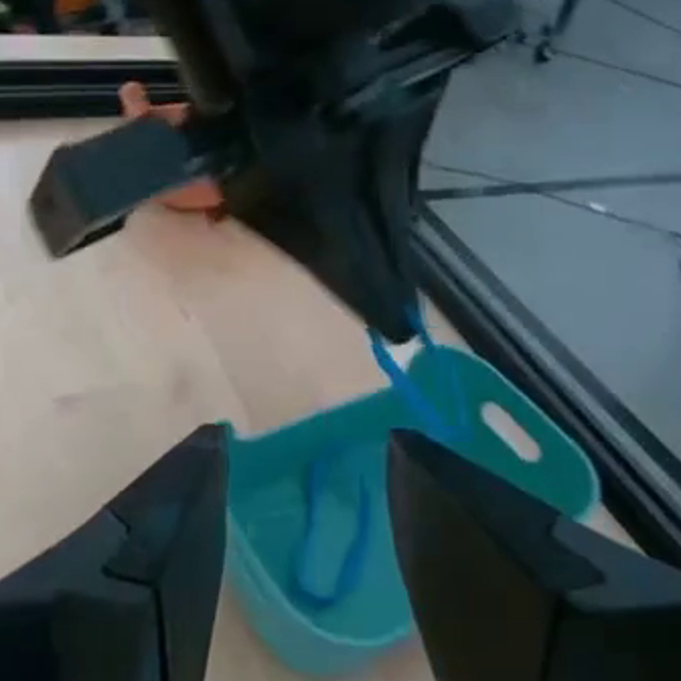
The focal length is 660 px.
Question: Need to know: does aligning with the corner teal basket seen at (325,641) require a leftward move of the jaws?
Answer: No

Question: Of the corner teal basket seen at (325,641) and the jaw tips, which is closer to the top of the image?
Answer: The jaw tips

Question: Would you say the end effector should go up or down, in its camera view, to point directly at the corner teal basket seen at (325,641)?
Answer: Down

